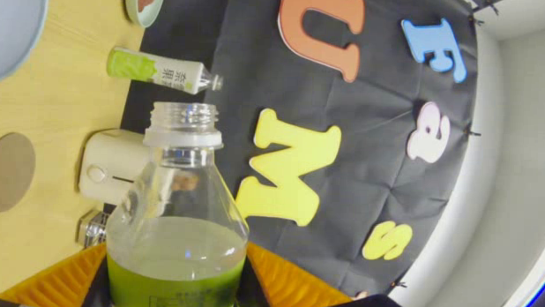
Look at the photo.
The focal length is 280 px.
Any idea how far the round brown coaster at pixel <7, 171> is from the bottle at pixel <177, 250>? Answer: roughly 0.280 m
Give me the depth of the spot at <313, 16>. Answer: roughly 0.747 m
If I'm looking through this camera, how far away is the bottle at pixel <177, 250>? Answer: roughly 0.101 m
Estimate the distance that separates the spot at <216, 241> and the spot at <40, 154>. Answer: roughly 0.332 m
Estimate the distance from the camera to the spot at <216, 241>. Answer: roughly 0.109 m
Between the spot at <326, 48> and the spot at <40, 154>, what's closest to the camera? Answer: the spot at <40, 154>
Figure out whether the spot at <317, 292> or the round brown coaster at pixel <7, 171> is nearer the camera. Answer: the spot at <317, 292>
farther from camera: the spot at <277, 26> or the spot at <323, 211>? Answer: the spot at <323, 211>
